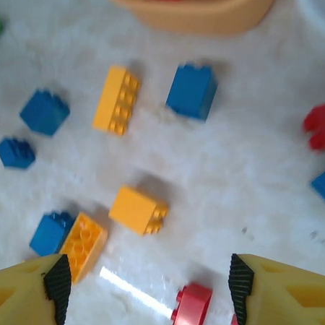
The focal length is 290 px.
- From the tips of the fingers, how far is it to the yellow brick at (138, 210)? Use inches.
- Approximately 6.2 inches
